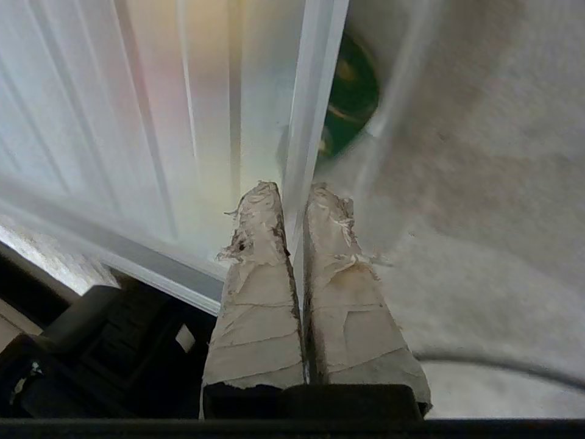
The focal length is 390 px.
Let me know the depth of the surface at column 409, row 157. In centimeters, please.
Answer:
21.0 cm.
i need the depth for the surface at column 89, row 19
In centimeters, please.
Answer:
20.7 cm.
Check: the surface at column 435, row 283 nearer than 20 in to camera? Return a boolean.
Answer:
True
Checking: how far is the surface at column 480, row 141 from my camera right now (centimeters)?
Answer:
18.7 cm.
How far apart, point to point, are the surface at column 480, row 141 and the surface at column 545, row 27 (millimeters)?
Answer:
51 mm.
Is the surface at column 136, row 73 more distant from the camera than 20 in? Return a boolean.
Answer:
False
